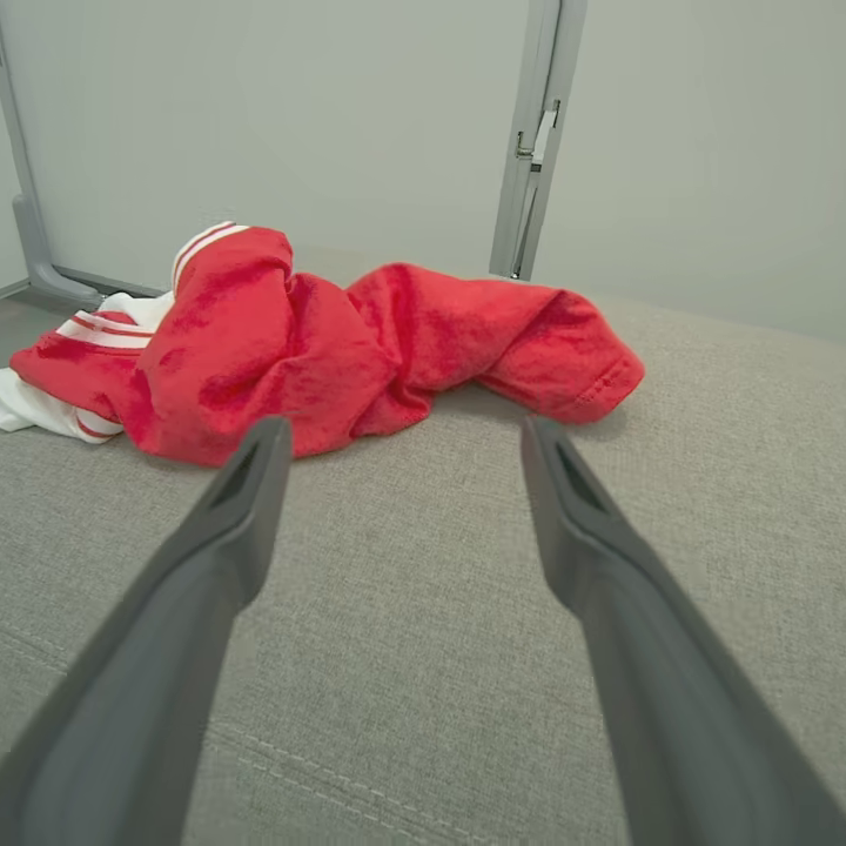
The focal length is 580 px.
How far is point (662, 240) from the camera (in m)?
0.772
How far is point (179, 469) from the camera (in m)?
0.298
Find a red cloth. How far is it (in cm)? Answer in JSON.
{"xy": [274, 344], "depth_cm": 29.1}
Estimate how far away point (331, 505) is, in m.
0.280
